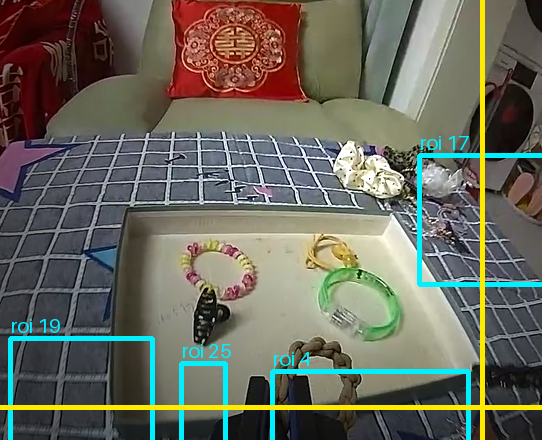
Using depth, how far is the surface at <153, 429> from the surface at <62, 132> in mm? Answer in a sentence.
The distance is about 697 millimetres.
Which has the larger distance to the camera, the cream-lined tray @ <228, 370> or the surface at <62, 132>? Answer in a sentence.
The surface at <62, 132> lies farther out.
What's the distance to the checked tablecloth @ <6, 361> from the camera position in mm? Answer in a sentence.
The camera is 217 millimetres from the checked tablecloth @ <6, 361>.
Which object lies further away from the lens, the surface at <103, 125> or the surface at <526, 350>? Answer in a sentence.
My answer is the surface at <103, 125>.
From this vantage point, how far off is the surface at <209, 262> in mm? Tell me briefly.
Estimated at 336 millimetres.
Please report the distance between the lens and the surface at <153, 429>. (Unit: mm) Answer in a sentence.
It's 187 millimetres away.
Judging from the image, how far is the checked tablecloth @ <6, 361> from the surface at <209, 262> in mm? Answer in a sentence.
That's roughly 199 millimetres.
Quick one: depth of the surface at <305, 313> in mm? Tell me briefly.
Around 306 millimetres.
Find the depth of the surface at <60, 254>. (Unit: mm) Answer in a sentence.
Its depth is about 314 millimetres.
